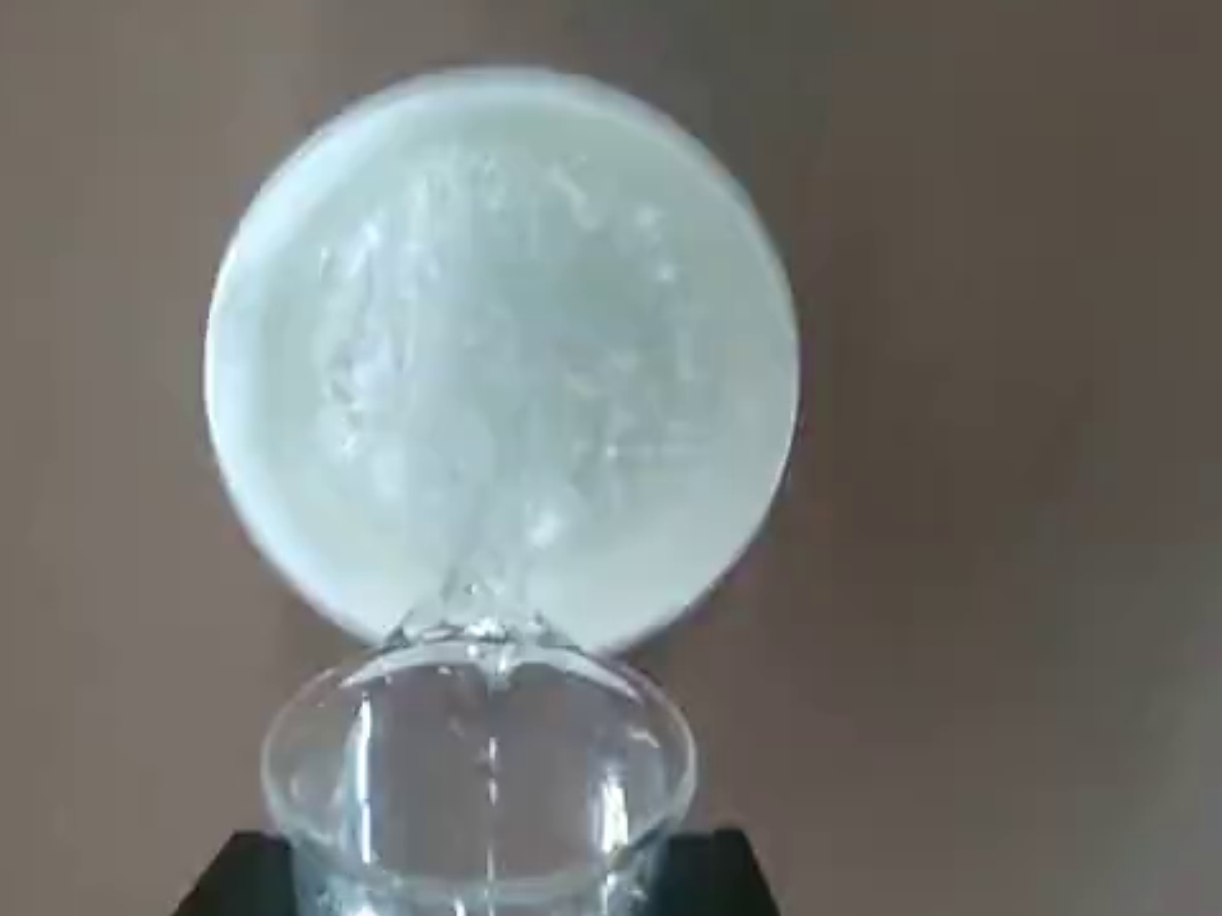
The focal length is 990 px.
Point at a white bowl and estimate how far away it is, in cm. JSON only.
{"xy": [503, 269], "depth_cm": 20.5}
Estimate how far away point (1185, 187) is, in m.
0.233
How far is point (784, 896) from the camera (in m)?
0.291
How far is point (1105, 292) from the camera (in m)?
0.240
